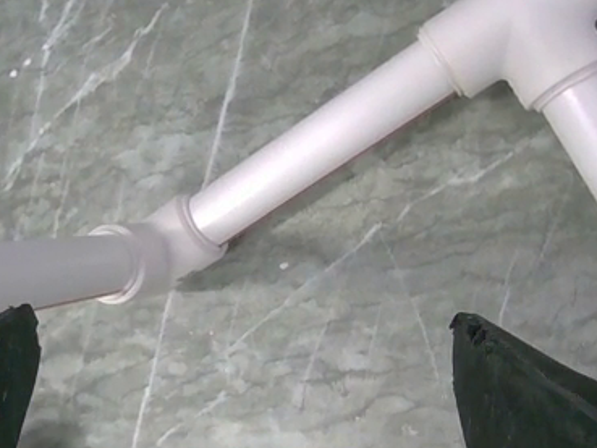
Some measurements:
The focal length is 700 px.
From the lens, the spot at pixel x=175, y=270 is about 299 millimeters away.
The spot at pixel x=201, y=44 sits 326 millimeters from the camera.
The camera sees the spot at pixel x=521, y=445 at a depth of 107 millimeters.
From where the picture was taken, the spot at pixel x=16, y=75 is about 361 millimeters away.
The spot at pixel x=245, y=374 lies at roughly 320 millimeters from the camera.
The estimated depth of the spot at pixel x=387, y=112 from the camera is 271 millimeters.
